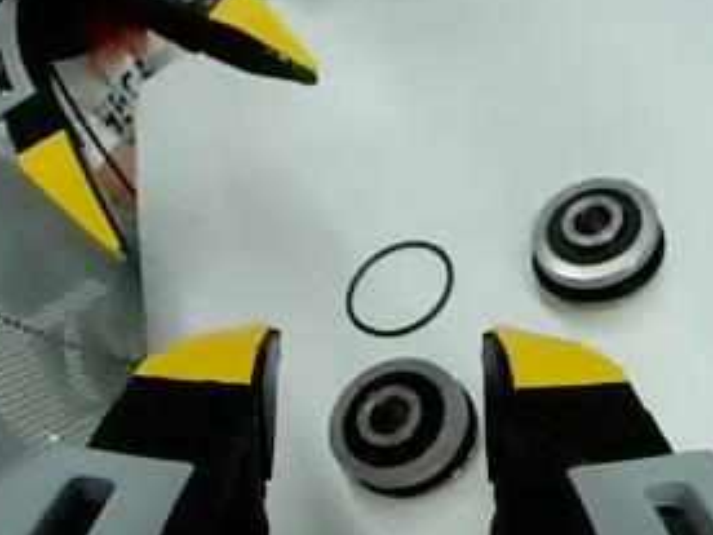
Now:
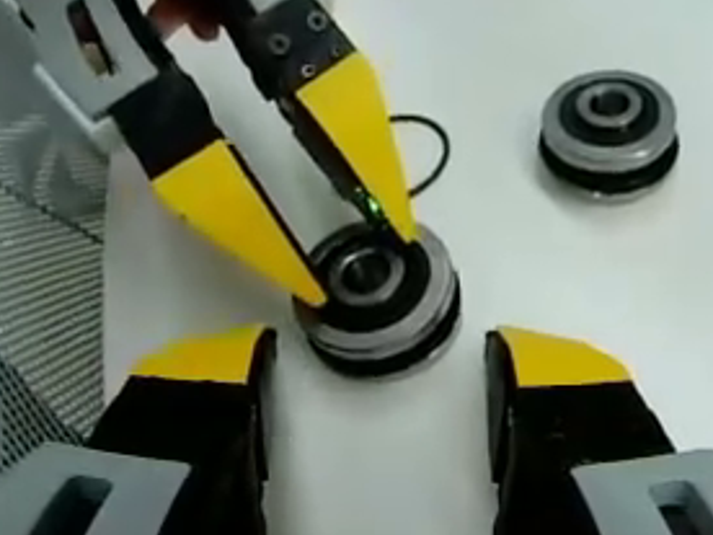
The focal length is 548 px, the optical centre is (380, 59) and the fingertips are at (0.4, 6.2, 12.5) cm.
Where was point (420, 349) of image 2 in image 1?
[443, 473]
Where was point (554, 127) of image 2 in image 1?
[543, 250]
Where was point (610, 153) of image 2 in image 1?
[600, 270]
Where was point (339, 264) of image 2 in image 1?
[365, 409]
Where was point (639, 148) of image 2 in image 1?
[627, 258]
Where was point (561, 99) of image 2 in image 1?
[547, 220]
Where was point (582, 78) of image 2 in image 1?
[565, 193]
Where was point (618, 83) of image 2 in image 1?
[599, 195]
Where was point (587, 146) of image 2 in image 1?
[577, 266]
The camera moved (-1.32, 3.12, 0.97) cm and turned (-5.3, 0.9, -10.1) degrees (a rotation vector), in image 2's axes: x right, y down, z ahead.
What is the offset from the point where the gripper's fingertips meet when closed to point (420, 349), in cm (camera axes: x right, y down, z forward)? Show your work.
Same point in image 1: (443, 473)
Lens distortion: too large to triangulate
Depth ≈ 11.5 cm
Right of the camera ≈ 0.9 cm
Down from the camera ≈ 6.8 cm
Offset = (right, down, depth) - fingertips = (0.9, 6.8, 11.5) - (0.4, 6.2, 12.5) = (0.5, 0.6, -1.0) cm
Between the fingers? yes
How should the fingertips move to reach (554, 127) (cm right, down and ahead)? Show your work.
Same point in image 1: (543, 250)
Lens distortion: too large to triangulate
Depth ≈ 15.4 cm
Right of the camera ≈ 5.1 cm
Down from the camera ≈ 2.0 cm
Offset = (right, down, depth) - fingertips = (5.1, 2.0, 15.4) - (0.4, 6.2, 12.5) = (4.7, -4.2, 2.9) cm
Between the fingers? no
